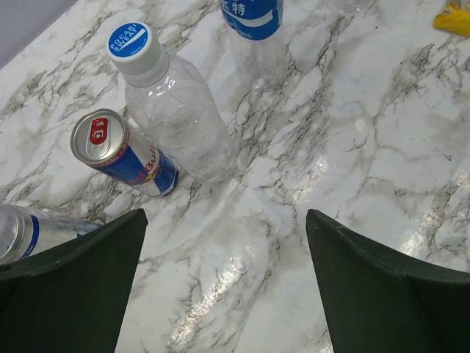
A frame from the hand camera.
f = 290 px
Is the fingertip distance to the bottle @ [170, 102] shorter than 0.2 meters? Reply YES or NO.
YES
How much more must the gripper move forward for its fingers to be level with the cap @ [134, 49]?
7.9 centimeters along the approach axis.
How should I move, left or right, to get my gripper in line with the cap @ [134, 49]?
Left, I think.
